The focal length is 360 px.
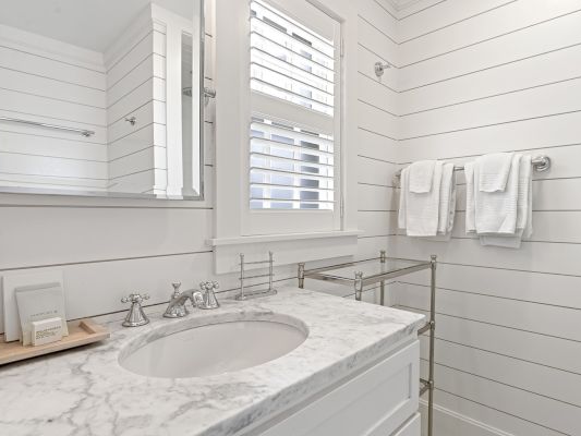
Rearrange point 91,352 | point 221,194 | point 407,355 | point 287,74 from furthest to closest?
point 287,74 > point 221,194 > point 407,355 > point 91,352

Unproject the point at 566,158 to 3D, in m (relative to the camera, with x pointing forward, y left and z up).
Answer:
(1.32, -1.05, 0.23)

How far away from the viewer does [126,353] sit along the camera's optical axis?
2.48ft

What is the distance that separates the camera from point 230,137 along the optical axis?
43.8 inches

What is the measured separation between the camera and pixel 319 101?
1.42 meters

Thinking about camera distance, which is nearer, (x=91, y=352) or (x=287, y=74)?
(x=91, y=352)

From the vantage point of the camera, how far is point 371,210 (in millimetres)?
1706

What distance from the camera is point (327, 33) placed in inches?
57.2

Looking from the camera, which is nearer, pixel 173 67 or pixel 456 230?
pixel 173 67

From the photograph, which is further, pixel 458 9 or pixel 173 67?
pixel 458 9

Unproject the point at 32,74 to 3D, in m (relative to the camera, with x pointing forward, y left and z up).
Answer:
(0.78, 0.55, 0.31)

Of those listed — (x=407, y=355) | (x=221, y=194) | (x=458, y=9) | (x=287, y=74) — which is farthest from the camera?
(x=458, y=9)

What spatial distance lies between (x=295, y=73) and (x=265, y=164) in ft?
1.26

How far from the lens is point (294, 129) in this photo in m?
1.33

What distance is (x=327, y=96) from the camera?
1.46 metres

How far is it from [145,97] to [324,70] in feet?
2.51

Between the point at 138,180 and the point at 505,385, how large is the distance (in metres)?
1.64

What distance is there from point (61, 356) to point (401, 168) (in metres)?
1.63

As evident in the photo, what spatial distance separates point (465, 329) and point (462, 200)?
0.60m

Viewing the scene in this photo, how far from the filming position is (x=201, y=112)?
104 cm

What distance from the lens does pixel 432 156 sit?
1.72 metres

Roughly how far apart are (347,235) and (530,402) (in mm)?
1013

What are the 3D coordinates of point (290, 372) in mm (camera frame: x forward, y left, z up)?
(616, 0, -267)
